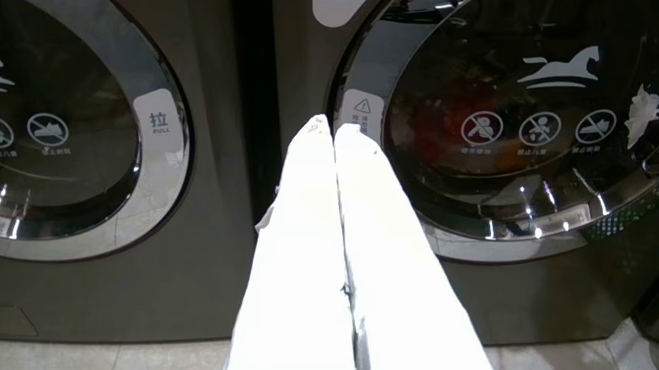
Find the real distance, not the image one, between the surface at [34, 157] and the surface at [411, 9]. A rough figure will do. ~57 cm
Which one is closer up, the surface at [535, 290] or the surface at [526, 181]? I'd say the surface at [526, 181].
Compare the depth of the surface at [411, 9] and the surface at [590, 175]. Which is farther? The more distant is the surface at [590, 175].
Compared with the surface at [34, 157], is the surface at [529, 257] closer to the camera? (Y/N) N.
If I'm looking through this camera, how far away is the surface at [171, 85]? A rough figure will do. It's roughly 66 cm from the lens.
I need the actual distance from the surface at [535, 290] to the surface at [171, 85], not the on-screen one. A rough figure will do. Around 72 cm, point to point.
